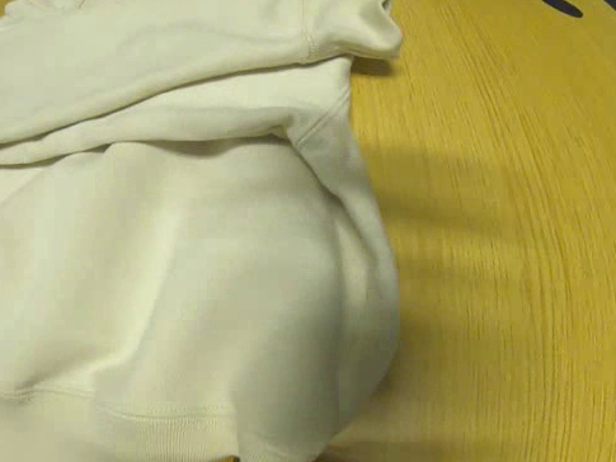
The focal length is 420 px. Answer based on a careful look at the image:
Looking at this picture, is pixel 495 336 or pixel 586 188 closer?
pixel 495 336

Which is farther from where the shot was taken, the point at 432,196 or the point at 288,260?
the point at 432,196

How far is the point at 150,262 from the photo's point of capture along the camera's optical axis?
169mm

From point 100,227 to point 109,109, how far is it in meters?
0.084

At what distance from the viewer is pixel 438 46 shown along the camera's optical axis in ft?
0.862

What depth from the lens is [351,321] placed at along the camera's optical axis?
0.520 feet

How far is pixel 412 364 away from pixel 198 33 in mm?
256

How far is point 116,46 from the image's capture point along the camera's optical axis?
243 mm

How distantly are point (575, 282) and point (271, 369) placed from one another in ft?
0.541

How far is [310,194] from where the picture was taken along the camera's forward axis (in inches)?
7.00

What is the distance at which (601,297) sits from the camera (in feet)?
0.581

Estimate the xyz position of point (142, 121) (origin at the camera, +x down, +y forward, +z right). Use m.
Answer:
(-0.065, 0.187, -0.081)

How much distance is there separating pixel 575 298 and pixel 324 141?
6.14 inches

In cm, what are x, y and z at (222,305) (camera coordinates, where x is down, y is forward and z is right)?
(3.2, 15.0, -3.2)

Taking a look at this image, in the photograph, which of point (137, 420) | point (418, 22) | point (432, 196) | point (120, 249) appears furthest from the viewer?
point (418, 22)

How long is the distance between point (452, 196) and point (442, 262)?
1.67 inches

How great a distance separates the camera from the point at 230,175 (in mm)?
186

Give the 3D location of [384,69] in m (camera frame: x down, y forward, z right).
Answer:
(-0.121, 0.246, 0.052)

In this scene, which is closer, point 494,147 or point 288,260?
point 288,260

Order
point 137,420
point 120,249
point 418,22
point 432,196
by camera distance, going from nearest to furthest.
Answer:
point 137,420, point 120,249, point 432,196, point 418,22

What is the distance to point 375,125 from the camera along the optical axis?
8.77 inches

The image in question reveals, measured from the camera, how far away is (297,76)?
210 millimetres
